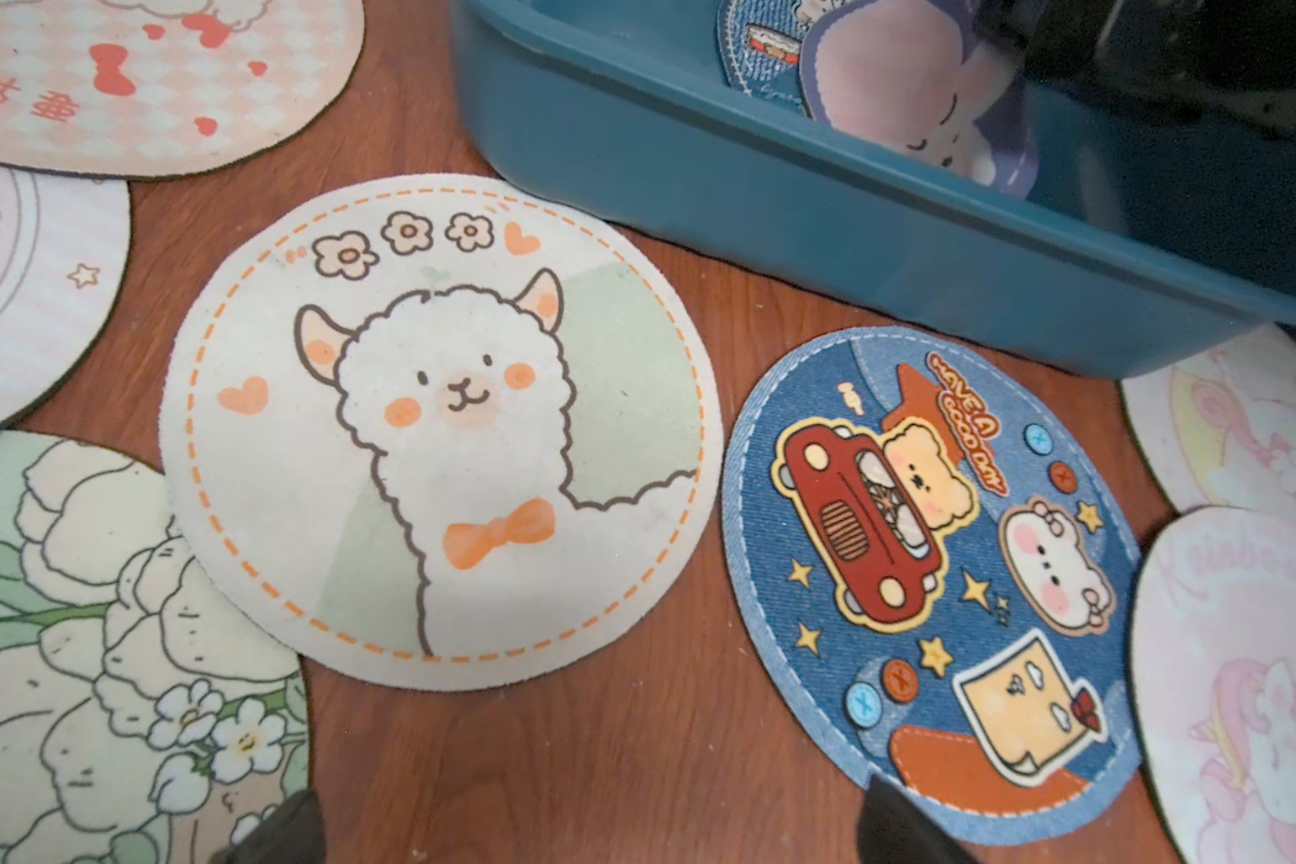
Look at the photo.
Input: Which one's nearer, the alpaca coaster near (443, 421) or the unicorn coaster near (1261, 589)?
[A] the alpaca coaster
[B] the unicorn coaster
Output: [A] the alpaca coaster
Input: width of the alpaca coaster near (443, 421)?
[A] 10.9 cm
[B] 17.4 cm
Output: [B] 17.4 cm
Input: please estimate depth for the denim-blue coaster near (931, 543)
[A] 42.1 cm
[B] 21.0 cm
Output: [B] 21.0 cm
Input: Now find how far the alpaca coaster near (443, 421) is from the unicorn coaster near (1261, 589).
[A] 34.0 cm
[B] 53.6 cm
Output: [A] 34.0 cm
